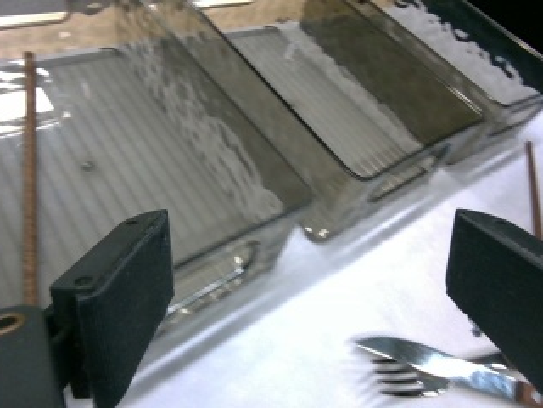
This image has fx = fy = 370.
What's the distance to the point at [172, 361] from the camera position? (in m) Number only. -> 0.201
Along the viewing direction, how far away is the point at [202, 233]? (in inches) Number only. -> 9.9
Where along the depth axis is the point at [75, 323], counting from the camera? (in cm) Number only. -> 6.4
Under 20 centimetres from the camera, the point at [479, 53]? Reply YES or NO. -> NO
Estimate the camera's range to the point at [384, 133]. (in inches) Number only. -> 14.3
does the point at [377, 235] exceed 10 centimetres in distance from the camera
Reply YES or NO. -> YES
